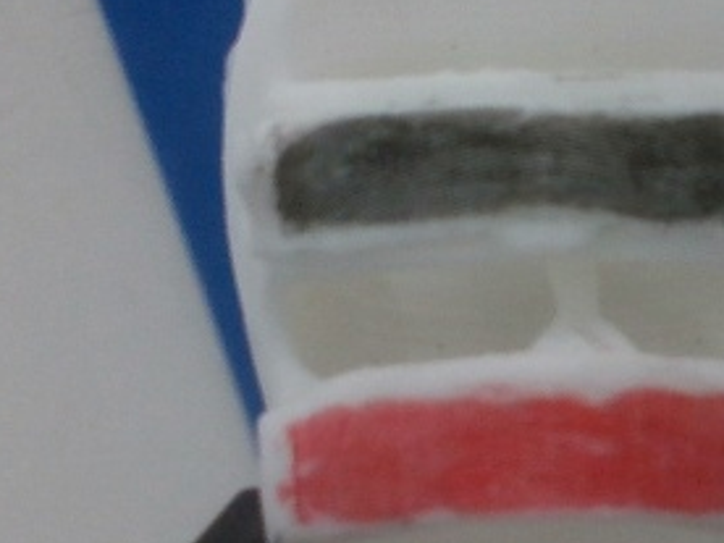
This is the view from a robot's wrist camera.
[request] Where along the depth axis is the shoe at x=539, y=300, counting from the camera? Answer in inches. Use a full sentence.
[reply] Seen from the camera, the shoe at x=539, y=300 lies at a depth of 3.6 inches.
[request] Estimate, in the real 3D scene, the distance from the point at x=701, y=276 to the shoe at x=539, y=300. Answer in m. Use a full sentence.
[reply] The direct distance between the point at x=701, y=276 and the shoe at x=539, y=300 works out to 0.013 metres.
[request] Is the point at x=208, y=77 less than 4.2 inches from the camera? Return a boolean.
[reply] False
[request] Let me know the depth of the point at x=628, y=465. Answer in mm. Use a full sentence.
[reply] The camera sees the point at x=628, y=465 at a depth of 86 millimetres.
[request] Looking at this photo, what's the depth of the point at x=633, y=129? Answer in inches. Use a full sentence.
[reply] The point at x=633, y=129 has a depth from the camera of 3.5 inches.
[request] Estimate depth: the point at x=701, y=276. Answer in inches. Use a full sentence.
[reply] The point at x=701, y=276 sits 3.6 inches from the camera.
